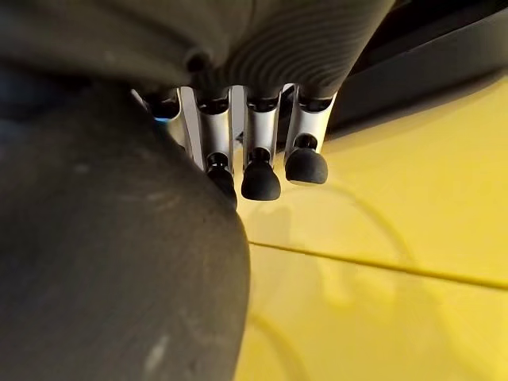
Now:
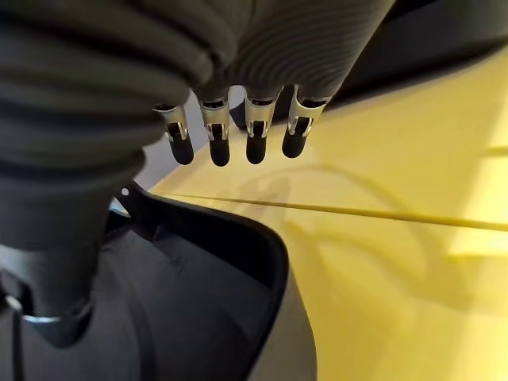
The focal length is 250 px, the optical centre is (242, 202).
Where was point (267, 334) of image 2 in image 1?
moved
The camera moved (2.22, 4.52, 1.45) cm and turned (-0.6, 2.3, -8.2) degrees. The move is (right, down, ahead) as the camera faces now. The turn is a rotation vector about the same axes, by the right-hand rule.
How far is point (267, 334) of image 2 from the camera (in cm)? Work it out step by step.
Match in image 1: it moved, so can't triangulate
Depth: about 6.7 cm
